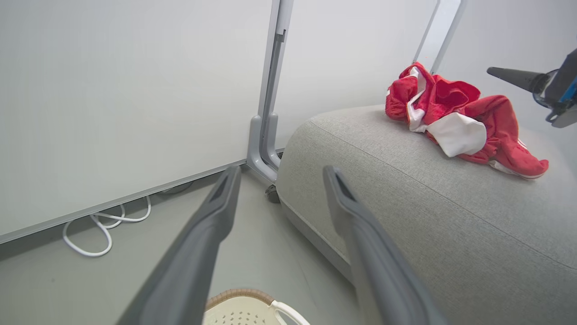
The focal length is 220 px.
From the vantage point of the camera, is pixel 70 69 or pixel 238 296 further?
pixel 70 69

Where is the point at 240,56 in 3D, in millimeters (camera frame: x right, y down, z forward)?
(-126, -266, 580)

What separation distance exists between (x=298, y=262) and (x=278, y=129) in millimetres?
477

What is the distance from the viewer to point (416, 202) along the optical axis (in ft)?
1.104

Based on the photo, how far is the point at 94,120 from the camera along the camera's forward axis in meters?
0.421

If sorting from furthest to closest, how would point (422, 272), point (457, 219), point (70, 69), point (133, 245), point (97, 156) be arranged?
1. point (133, 245)
2. point (97, 156)
3. point (70, 69)
4. point (422, 272)
5. point (457, 219)

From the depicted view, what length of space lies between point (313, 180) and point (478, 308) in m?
0.320

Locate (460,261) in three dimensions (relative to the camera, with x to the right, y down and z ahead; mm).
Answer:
(236, 145, 293)

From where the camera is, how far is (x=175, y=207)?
637mm

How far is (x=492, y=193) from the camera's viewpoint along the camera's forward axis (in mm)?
314

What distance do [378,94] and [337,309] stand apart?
1112 mm

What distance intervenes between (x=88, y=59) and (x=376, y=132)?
1.809ft

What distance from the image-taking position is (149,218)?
23.18 inches

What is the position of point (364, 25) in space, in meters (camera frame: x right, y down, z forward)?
(0.296, -0.515, 0.850)

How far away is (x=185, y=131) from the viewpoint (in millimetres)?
572

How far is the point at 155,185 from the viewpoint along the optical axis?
22.93 inches

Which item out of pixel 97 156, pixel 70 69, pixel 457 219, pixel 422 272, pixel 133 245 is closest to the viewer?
pixel 457 219

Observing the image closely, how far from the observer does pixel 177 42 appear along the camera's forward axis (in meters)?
0.460

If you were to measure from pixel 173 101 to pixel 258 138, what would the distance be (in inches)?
12.21

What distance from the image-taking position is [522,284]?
0.821ft

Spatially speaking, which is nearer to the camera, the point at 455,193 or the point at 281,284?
the point at 455,193

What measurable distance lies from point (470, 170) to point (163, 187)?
0.694 meters

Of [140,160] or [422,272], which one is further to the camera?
[140,160]
